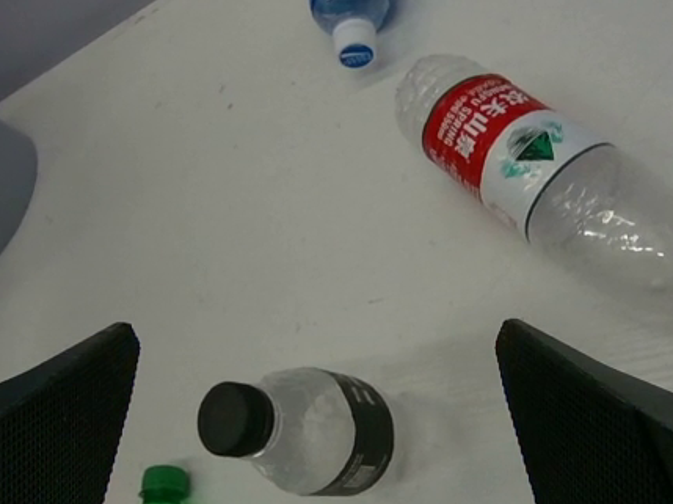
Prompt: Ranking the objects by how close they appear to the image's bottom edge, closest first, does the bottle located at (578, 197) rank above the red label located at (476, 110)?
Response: yes

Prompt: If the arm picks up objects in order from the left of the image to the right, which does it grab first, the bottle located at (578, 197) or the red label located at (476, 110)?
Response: the red label

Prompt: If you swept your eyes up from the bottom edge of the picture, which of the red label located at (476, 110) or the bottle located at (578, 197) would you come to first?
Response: the bottle

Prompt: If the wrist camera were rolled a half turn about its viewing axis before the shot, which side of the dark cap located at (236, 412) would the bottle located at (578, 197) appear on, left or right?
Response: left

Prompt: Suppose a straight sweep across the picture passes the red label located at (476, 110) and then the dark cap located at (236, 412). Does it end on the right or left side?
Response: left

